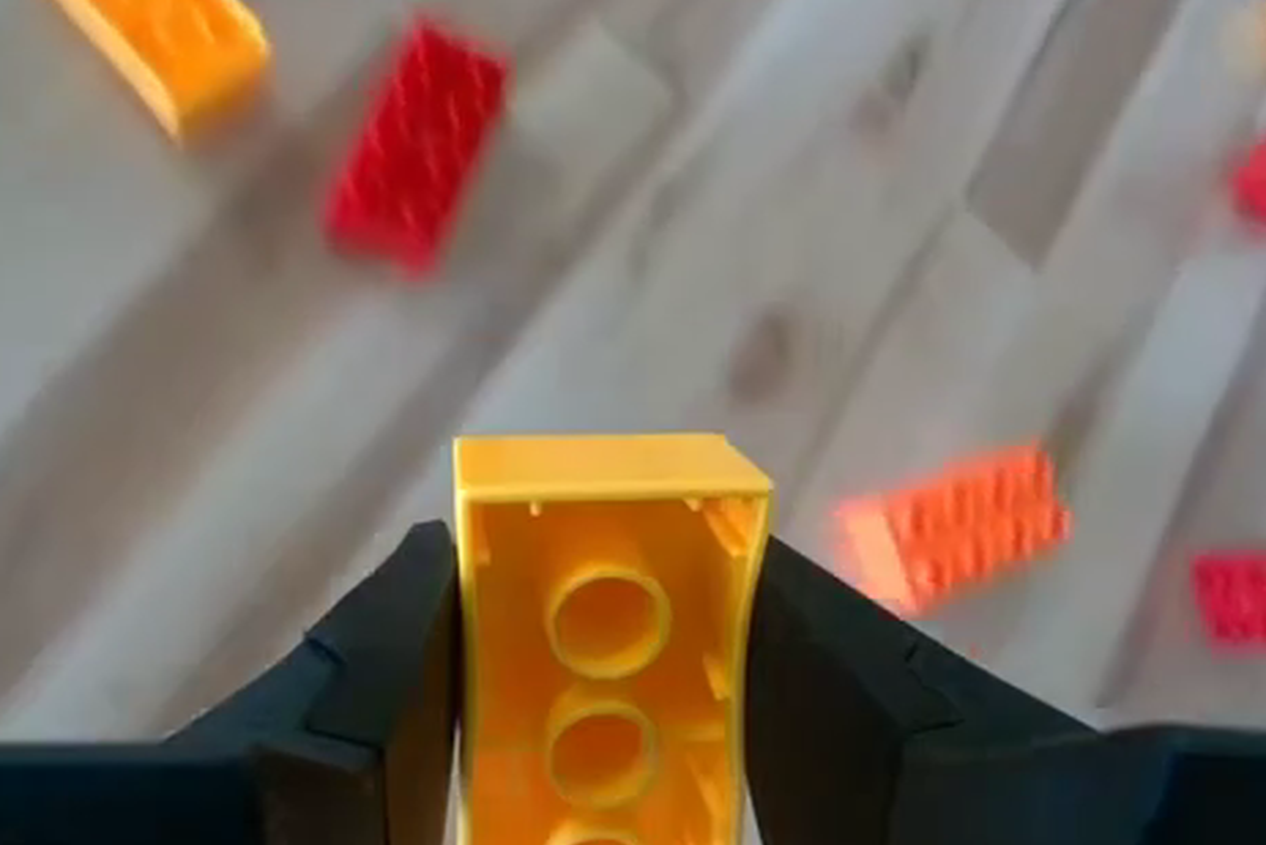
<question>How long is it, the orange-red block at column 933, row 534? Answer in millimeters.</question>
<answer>64</answer>
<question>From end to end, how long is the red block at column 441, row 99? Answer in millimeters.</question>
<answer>65</answer>
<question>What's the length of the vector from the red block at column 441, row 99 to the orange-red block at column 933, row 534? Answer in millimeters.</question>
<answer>186</answer>
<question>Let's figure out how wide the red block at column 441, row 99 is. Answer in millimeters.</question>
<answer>30</answer>
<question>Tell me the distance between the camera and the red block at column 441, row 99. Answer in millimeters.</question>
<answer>241</answer>
